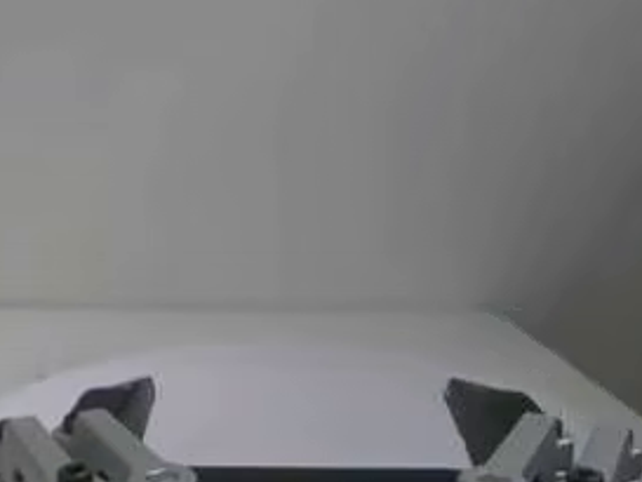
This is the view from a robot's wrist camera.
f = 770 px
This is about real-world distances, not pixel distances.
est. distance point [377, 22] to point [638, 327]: 37 centimeters
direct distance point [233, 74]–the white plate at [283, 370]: 25 centimeters
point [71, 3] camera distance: 57 centimeters
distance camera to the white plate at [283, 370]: 47 centimeters
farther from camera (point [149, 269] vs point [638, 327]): Point [638, 327]
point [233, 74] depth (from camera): 61 centimeters
